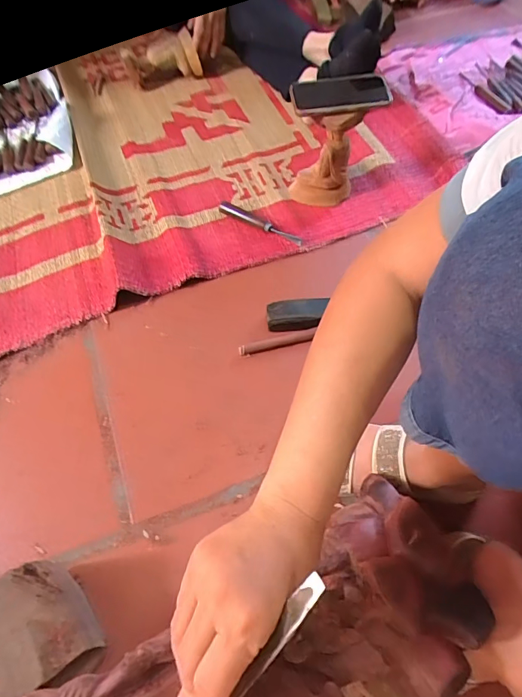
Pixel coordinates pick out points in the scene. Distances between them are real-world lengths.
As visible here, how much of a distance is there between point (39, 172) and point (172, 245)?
0.352 meters

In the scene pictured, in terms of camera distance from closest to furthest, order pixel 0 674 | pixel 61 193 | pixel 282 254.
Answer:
pixel 0 674 < pixel 282 254 < pixel 61 193

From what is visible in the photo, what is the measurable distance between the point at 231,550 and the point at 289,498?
5.1 cm

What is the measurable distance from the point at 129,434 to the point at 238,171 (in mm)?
546

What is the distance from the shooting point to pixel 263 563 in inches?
9.62

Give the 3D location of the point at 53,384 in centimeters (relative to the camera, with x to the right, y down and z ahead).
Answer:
(-30.1, 5.2, 60.3)

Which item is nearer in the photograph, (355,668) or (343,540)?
(355,668)

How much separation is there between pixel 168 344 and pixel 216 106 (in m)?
0.612

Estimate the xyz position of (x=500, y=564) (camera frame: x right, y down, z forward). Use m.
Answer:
(0.223, 0.202, 0.388)

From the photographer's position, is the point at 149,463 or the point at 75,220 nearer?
the point at 149,463

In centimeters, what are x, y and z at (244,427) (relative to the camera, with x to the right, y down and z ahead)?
(-2.2, 10.6, 55.8)

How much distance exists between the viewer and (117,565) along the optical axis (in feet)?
1.591

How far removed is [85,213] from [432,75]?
0.823 meters

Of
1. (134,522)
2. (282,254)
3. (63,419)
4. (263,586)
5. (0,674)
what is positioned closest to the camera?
(263,586)

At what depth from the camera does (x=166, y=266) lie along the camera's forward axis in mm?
701

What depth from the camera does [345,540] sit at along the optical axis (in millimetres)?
373

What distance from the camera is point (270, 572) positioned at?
0.793 ft

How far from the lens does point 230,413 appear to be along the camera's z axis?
567mm

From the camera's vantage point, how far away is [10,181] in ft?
2.655

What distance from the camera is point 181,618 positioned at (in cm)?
24.7

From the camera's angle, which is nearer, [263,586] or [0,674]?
[263,586]

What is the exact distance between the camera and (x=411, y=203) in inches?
30.53

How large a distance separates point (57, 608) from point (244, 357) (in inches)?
14.20
